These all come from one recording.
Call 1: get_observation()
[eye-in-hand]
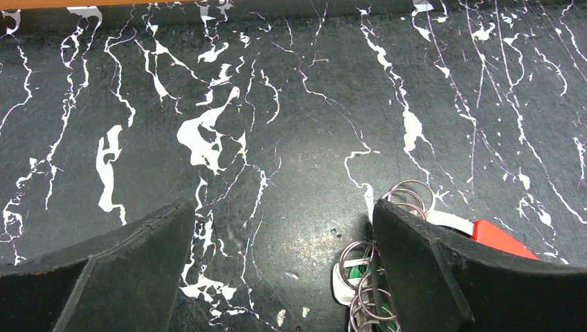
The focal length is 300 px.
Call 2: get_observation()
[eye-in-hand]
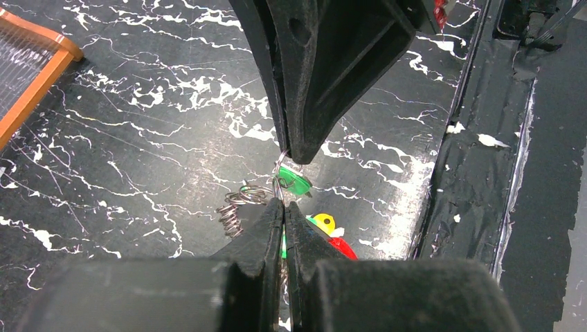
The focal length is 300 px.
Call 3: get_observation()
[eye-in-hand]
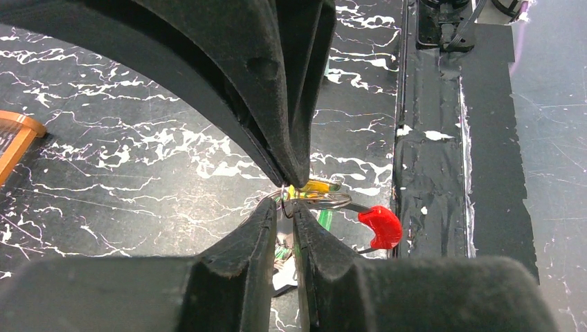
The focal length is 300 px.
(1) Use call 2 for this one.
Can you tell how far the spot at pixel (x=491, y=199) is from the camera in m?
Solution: 0.282
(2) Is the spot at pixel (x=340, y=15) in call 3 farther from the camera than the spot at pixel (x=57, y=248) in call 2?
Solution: yes
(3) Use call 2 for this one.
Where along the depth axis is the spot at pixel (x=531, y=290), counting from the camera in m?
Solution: 0.253
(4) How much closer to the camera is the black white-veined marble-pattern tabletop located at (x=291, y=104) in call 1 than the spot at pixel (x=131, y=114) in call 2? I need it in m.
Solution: 0.165
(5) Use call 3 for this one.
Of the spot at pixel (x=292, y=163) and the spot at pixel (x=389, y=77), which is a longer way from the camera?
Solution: spot at pixel (x=389, y=77)
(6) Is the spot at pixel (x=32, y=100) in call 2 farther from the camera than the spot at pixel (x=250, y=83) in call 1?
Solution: yes
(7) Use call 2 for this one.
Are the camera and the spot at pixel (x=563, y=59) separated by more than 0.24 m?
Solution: yes
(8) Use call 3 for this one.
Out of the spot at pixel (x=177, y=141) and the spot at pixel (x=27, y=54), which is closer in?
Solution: spot at pixel (x=177, y=141)
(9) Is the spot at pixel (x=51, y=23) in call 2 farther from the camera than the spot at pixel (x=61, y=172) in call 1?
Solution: yes
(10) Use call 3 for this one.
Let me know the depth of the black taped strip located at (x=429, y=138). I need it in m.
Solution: 0.331
